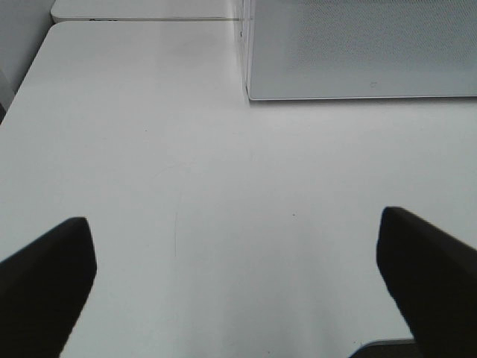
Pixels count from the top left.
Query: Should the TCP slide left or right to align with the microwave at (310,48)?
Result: Right
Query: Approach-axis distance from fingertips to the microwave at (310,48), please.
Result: 36.6 cm
